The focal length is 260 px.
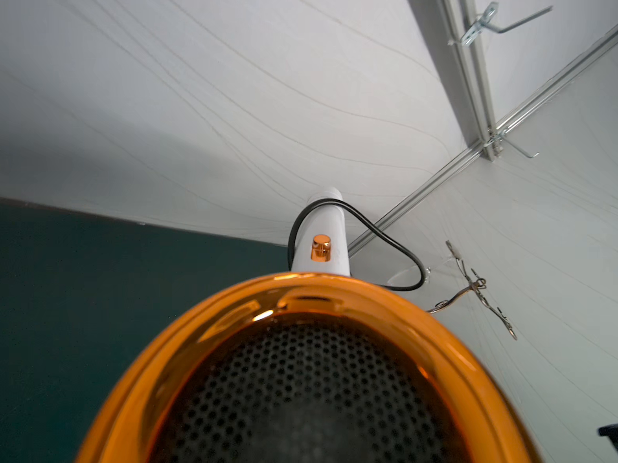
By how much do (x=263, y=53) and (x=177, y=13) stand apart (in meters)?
0.105

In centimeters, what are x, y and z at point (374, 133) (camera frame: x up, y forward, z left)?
(19.8, 56.5, -14.0)

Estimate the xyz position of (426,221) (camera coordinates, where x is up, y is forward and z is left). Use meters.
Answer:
(0.032, 0.880, -0.390)

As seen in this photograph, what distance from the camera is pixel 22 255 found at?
1.084 feet

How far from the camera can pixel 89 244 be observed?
0.393 metres

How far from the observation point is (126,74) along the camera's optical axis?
0.947 feet

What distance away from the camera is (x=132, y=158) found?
14.68 inches

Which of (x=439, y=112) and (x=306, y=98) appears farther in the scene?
(x=439, y=112)

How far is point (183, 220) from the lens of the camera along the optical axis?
52.1cm

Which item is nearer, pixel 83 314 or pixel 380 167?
pixel 83 314

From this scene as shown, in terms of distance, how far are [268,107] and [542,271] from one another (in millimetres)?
775

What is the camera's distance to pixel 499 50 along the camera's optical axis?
0.524m

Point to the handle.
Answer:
[336,245]

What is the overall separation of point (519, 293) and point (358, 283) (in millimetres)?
848

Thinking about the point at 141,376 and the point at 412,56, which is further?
the point at 412,56

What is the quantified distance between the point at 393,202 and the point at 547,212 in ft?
1.288

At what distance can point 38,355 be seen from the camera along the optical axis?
292mm

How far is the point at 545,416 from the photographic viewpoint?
2.161 ft
